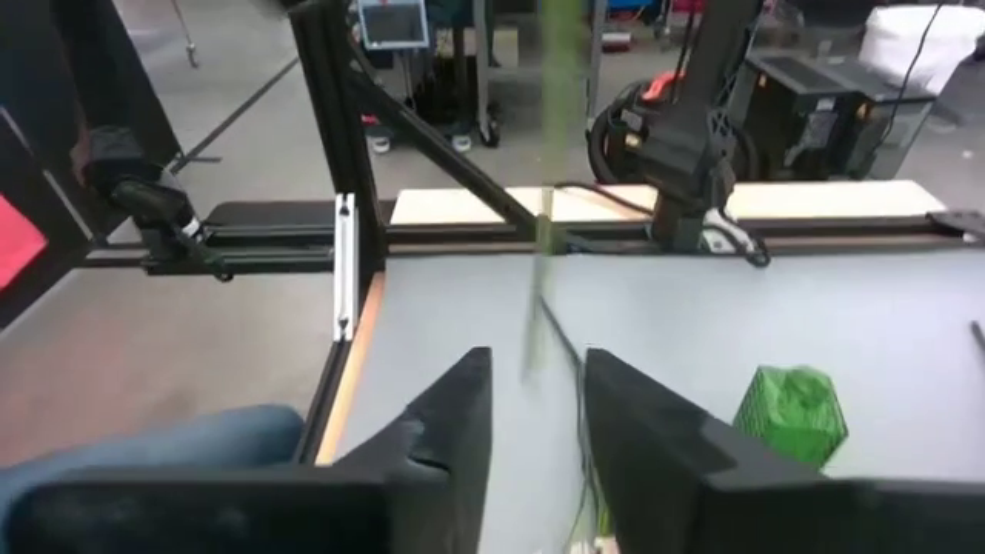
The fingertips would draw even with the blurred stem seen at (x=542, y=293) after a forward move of 40.1 centimeters.
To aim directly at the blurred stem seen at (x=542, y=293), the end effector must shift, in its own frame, down.
